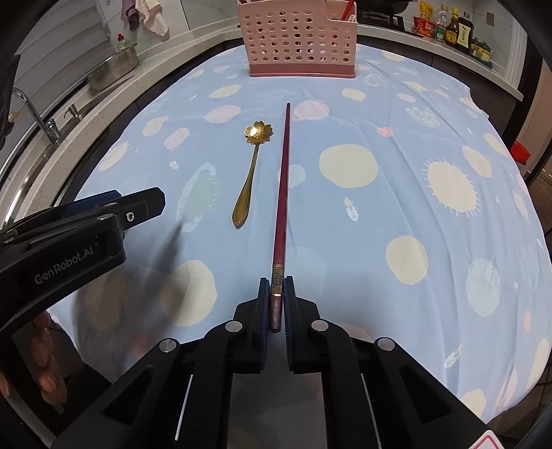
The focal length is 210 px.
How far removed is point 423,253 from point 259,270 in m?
0.114

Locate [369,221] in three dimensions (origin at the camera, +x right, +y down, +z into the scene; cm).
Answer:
(6.5, -0.7, 14.2)

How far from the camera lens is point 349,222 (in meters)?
0.143

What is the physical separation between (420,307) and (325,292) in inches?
2.54

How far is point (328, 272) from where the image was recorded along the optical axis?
0.421 ft

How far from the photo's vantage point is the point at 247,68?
1.083 ft

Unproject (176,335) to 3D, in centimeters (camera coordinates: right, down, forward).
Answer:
(-6.6, 6.8, 11.7)

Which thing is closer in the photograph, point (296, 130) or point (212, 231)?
point (212, 231)

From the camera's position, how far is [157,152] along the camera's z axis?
0.221 m

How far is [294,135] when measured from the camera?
0.196m

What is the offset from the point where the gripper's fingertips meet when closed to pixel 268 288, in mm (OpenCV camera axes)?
(-6, -5, -13)

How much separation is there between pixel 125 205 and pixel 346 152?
0.575 feet

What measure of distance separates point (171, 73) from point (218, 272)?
57.7 centimetres

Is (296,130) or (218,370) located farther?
(296,130)

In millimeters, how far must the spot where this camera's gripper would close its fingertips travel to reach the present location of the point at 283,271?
13

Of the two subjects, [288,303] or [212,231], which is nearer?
[288,303]

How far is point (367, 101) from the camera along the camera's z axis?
22.1 centimetres

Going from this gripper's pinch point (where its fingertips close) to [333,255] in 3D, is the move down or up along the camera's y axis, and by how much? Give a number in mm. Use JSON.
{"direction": "up", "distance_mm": 21}

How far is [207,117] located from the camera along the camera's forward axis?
0.240m

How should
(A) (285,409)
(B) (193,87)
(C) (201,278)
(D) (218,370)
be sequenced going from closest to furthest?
1. (D) (218,370)
2. (A) (285,409)
3. (C) (201,278)
4. (B) (193,87)

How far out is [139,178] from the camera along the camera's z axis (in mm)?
201

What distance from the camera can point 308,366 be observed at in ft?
0.211

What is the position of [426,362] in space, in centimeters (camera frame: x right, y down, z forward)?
(9.1, 8.0, 8.8)

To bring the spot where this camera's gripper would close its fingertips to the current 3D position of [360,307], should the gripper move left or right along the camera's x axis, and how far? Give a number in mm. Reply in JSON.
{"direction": "right", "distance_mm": 48}

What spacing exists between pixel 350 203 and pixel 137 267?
0.577ft

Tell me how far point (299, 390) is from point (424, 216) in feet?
0.488

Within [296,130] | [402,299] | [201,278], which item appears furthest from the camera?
[296,130]
